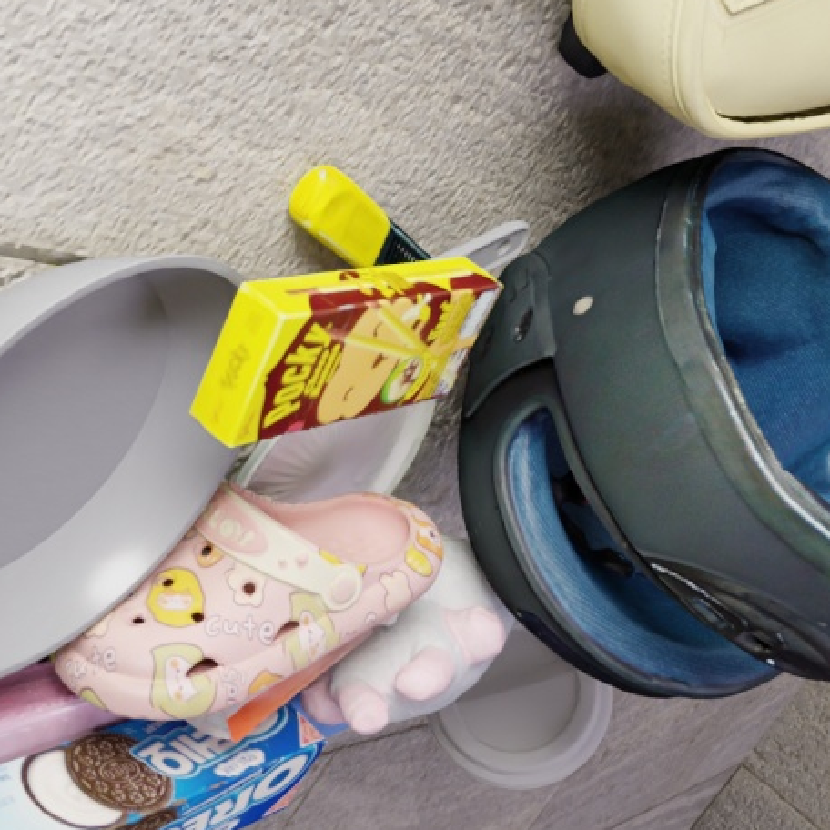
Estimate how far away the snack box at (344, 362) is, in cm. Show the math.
Opposite edges: (208, 361), (495, 290)
Actual span across the view: about 12.1 cm
Span in pixels = sqrt((495 - 208)^2 + (361 - 290)^2) = 296 px
Focal length: about 1670 px
Depth = focal length * actual span / span in pixels = 1670 * 12.1 / 296 = 68.3 cm
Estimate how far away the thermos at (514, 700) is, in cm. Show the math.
Opposite edges: (574, 668), (474, 777)
Actual span across the view: about 11.1 cm
Span in pixels = sqrt((574 - 474)^2 + (777 - 668)^2) = 148 px
Depth = focal length * actual span / span in pixels = 1670 * 11.1 / 148 = 125.2 cm
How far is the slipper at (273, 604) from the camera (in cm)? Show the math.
Opposite edges: (142, 718), (370, 493)
Actual span across the view: about 14.6 cm
Span in pixels = sqrt((370 - 142)^2 + (718 - 493)^2) = 320 px
Depth = focal length * actual span / span in pixels = 1670 * 14.6 / 320 = 76.2 cm
